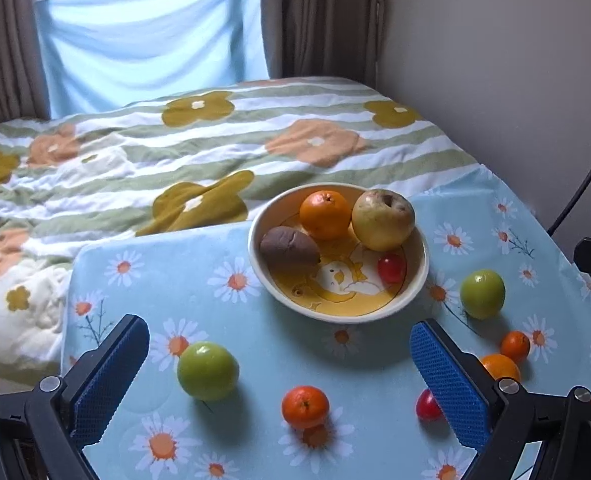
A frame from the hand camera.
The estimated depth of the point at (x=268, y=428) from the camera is 9.0 inches.
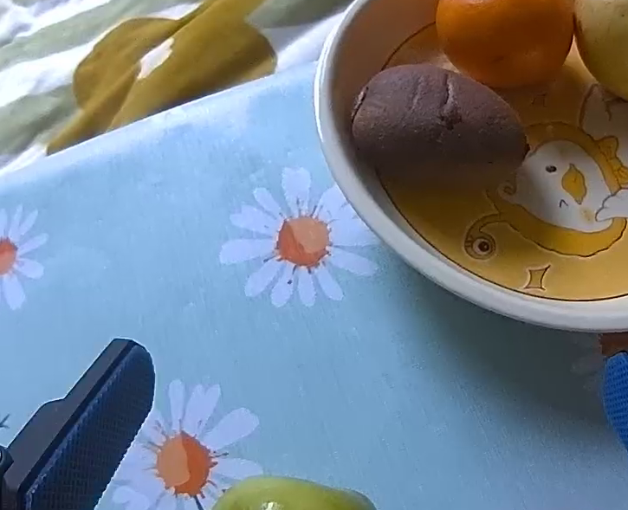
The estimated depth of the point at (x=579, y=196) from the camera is 7.5 inches.
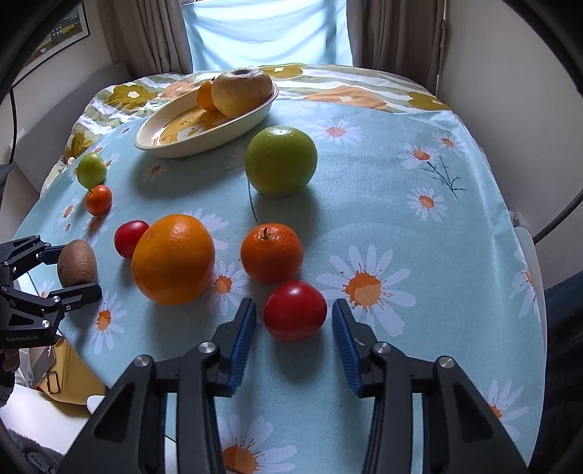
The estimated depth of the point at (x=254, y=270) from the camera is 4.8 inches.
